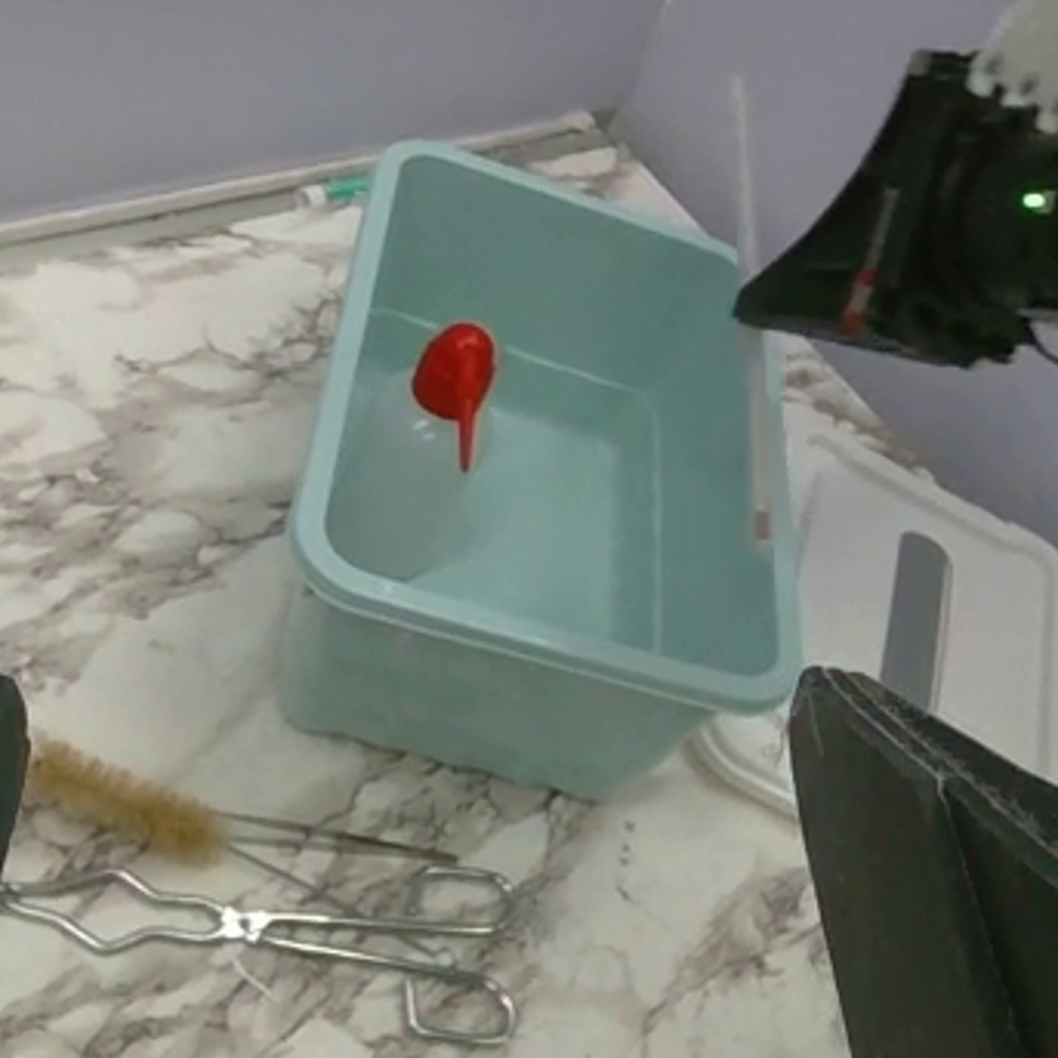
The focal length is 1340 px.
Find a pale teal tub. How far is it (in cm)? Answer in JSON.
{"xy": [535, 667], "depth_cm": 53.7}
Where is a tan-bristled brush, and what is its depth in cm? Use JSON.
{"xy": [152, 815], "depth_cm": 54.6}
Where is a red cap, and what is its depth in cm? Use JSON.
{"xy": [451, 377], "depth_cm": 58.9}
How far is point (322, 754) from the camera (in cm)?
61.4
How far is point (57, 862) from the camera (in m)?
0.543
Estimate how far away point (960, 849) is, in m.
0.100
